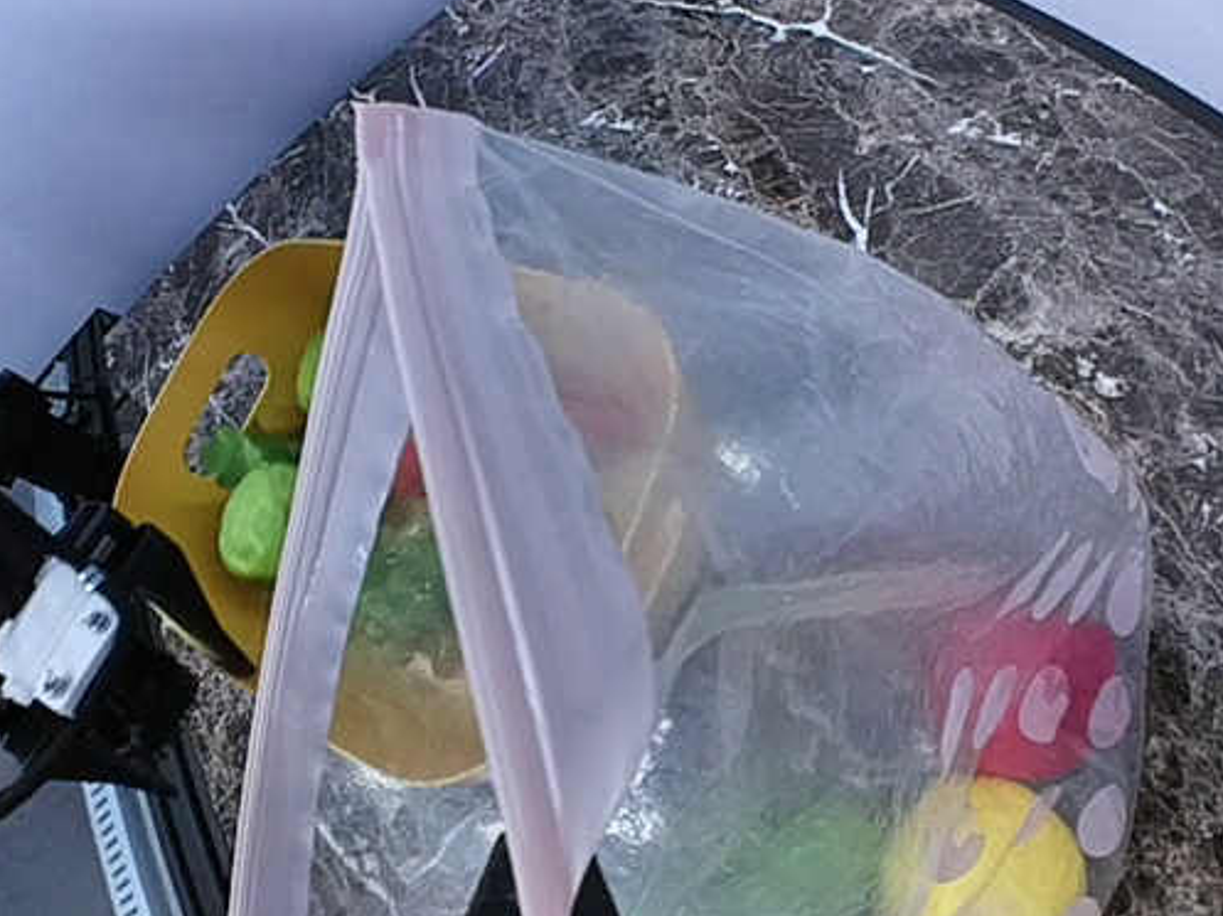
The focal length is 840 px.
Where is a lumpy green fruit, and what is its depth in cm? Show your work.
Location: (254, 520)
Edge pixels: (243, 577), (266, 466)
Size in pixels = √((266 − 243)² + (577 − 466)²) = 113 px
True size ≈ 6.1 cm
Depth = focal length × true size / size in pixels = 840 × 6.1 / 113 = 45.3 cm
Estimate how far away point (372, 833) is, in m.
0.410
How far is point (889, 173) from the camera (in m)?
0.427
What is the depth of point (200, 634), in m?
0.313
